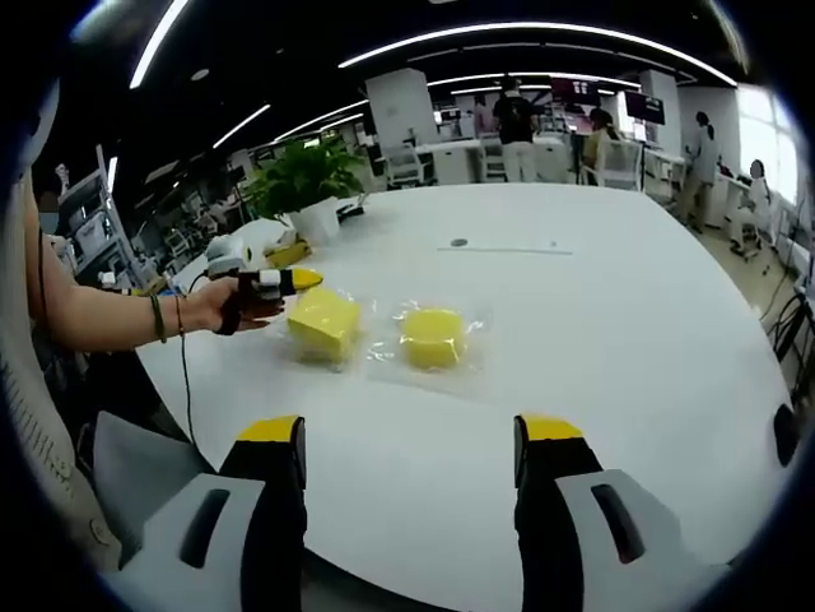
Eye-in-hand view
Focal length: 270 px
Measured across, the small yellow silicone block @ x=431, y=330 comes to 7.5 cm.
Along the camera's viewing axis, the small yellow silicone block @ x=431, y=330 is 32.4 cm out.
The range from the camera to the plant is 65.6 cm.
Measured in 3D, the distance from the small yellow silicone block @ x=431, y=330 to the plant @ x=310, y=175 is 59.4 cm.
